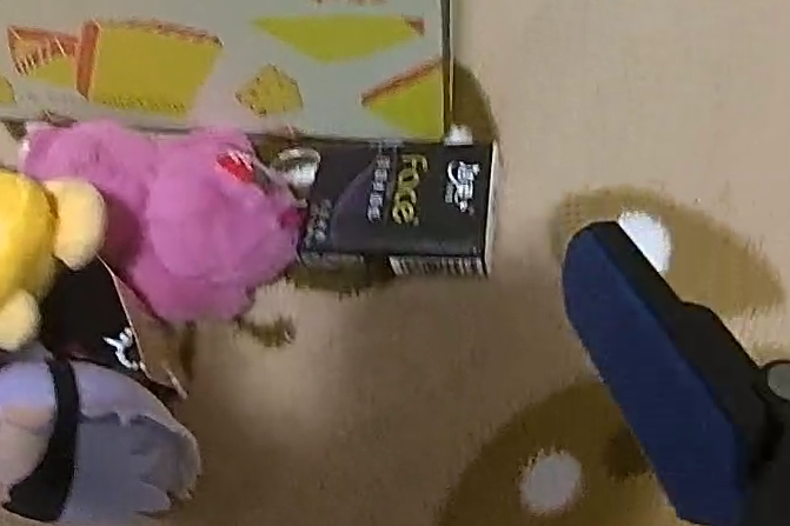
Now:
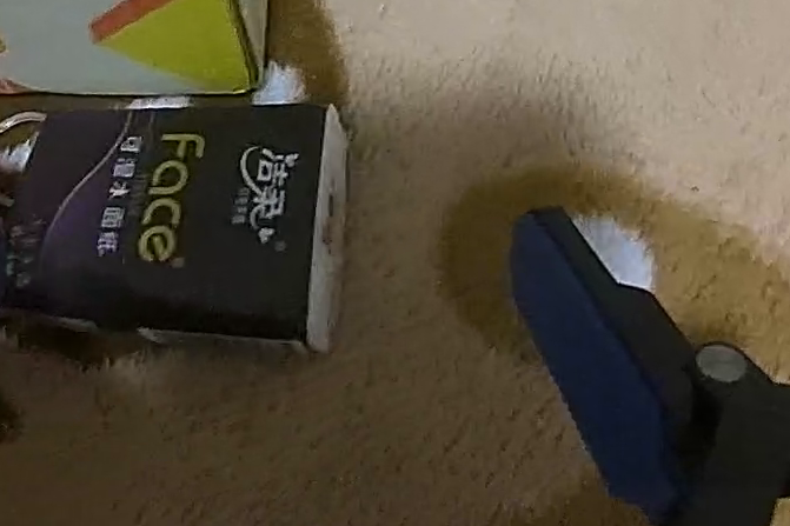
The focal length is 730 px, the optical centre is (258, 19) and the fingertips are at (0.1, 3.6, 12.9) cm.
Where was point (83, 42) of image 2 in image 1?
[353, 105]
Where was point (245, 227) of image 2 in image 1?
[452, 203]
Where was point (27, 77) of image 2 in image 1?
[307, 126]
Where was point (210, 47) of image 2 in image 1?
[424, 112]
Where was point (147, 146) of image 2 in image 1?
[393, 162]
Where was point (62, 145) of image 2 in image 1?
[338, 163]
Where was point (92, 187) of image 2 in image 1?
[361, 184]
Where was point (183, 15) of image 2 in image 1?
[415, 94]
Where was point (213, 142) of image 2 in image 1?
[431, 161]
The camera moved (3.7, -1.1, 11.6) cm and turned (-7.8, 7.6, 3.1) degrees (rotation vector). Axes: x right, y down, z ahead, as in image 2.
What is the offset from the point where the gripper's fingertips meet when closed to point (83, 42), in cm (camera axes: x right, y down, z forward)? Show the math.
In image 1: (353, 105)
Lens distortion: small
With the camera's turn undone = (353, 105) rotated by (7.8, -7.6, -3.1) degrees = (257, 2)
Disparity in x = 257 - 83 = 174 px
Pixels from centre = 257 - 258 = -1 px
Depth = (focal length * move right - pixels from centre * move ahead) / disparity = (730 * 3.7 - (-1) * 11.6) / 174 = (2701 - (-11.6)) / 174 = 2712.6 / 174 = 15.6 cm
Right of the camera = (x - centre x) * depth / focal length = (83 - 258) * 15.6 / 730 = -3.7 cm
Down from the camera = (y - centre y) * depth / focal length = (42 - 19) * 15.6 / 730 = 0.5 cm
From the fingertips = (right, down, depth) - fingertips = (-3.7, 0.5, 15.6) - (0.1, 3.6, 12.9) = (-3.8, -3.1, 2.7) cm
Is that point where the fingertips would close? no
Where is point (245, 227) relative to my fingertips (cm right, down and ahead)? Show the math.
In image 1: (452, 203)
Lens distortion: small
With the camera's turn undone = (452, 203) rotated by (7.8, -7.6, -3.1) degrees = (354, 89)
Disparity in y = 89 - 227 = -138 px
Pixels from centre = 89 - 19 = 70 px
Depth = (focal length * move down - pixels from centre * move ahead) / disparity = (730 * (-1.1) - 70 * 11.6) / (-138) = (-803 - 812) / (-138) = -1615 / (-138) = 11.7 cm
Right of the camera = (x - centre x) * depth / focal length = (245 - 258) * 11.7 / 730 = -0.2 cm
Down from the camera = (y - centre y) * depth / focal length = (227 - 19) * 11.7 / 730 = 3.3 cm
From the fingertips = (right, down, depth) - fingertips = (-0.2, 3.3, 11.7) - (0.1, 3.6, 12.9) = (-0.3, -0.3, -1.2) cm
Is that point where the fingertips would close? yes
